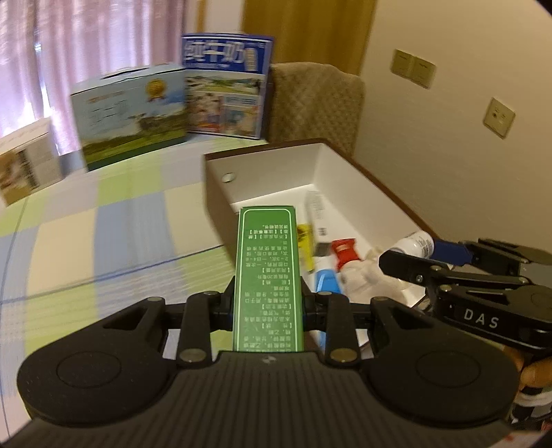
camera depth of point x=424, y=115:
26.8 in
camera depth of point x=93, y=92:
15.6 in
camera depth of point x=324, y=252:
15.9 in
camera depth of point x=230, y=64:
20.9 in
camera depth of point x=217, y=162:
15.8 in
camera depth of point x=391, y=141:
33.0 in
